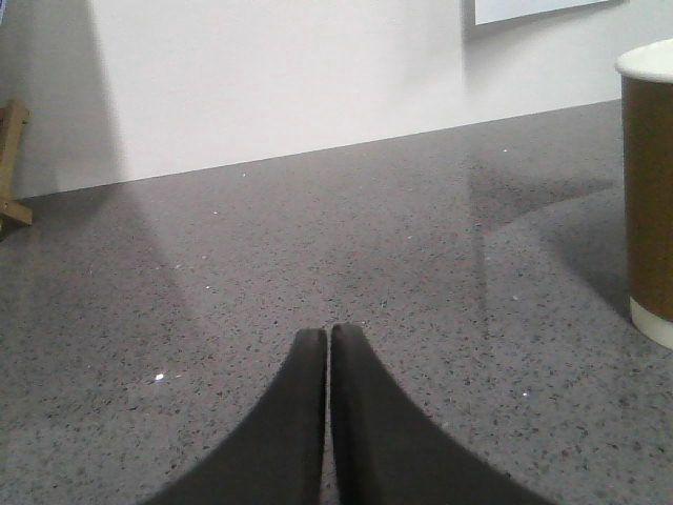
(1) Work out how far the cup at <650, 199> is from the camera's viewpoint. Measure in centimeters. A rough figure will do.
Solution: 23 cm
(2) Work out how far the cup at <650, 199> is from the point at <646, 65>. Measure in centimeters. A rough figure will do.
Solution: 6 cm
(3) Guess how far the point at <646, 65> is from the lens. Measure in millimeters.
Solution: 241 mm
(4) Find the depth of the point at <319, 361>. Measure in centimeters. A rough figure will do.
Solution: 10 cm
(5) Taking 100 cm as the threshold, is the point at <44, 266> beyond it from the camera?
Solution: No
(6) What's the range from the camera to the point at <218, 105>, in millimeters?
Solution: 624 mm
